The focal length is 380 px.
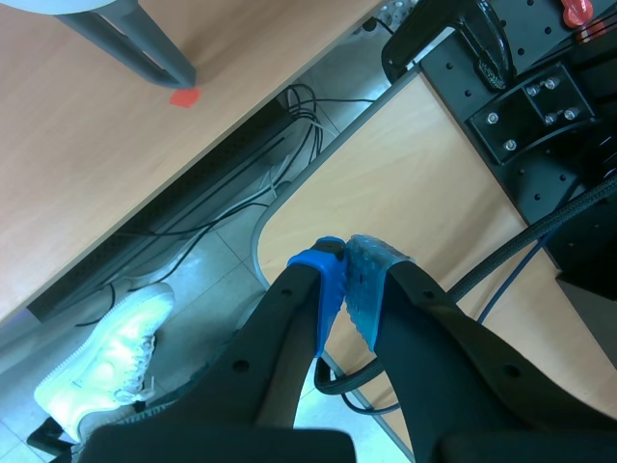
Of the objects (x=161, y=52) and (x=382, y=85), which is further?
(x=382, y=85)

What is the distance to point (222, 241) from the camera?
1.08 metres

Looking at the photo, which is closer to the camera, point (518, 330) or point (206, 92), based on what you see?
point (206, 92)

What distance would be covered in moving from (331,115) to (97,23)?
33.71 inches

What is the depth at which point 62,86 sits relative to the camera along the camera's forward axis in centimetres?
34.8

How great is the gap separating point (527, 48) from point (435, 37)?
0.272ft

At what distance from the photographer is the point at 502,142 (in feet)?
1.13

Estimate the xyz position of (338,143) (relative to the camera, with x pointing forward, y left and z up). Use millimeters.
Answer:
(353, -25, 90)

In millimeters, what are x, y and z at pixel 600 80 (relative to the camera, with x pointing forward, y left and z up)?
(274, -211, 116)

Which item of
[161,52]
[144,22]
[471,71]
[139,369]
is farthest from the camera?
[139,369]

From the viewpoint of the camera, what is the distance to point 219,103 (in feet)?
1.17

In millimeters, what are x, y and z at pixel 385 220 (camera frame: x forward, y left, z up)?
(365, -71, 18)

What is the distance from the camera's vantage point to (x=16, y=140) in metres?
0.35

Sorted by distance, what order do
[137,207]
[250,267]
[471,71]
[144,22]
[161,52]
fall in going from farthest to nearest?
[250,267] > [137,207] > [471,71] > [161,52] > [144,22]

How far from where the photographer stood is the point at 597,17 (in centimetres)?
33.6

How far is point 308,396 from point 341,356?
85.4cm

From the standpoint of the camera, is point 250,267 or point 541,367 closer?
point 541,367

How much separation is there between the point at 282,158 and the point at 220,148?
1.687ft

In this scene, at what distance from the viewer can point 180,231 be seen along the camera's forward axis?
630mm

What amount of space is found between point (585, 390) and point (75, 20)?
1.791ft

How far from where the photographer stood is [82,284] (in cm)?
55.1

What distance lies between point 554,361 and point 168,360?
1.03 meters

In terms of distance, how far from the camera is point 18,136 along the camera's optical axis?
13.93 inches
